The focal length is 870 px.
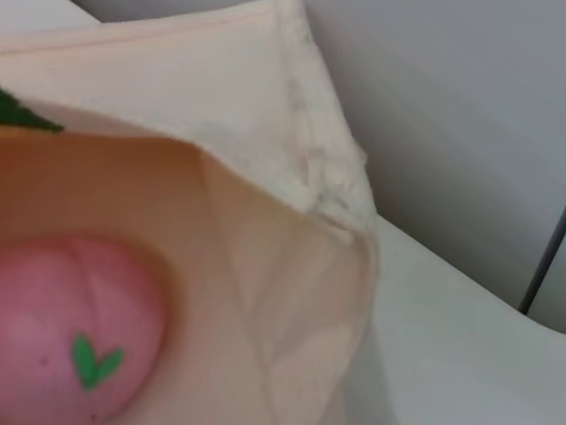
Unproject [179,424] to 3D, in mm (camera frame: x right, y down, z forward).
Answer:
(-36, 73, 304)

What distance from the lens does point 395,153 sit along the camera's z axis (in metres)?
0.387

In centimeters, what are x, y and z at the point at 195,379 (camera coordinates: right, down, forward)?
(-3.1, 6.0, 31.5)

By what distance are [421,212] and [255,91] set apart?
9.3cm

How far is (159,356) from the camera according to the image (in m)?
0.320

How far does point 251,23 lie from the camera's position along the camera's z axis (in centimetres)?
40.4

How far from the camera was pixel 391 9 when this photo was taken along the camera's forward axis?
13.53 inches

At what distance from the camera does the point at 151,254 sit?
1.148 feet

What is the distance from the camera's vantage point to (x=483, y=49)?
0.322 metres

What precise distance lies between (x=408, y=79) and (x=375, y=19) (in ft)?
0.092

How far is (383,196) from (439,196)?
0.115ft

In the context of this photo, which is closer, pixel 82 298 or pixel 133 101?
pixel 82 298

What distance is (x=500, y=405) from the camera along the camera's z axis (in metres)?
0.314

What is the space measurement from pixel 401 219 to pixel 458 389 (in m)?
0.109

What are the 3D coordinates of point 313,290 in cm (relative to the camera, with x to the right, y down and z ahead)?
(1.2, 3.0, 34.0)

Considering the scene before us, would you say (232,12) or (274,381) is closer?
(274,381)

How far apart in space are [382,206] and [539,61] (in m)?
0.125

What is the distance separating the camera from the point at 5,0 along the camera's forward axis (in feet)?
1.478

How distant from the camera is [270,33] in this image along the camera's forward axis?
398 millimetres

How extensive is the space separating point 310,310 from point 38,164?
133 millimetres

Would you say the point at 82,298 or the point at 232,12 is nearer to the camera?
the point at 82,298
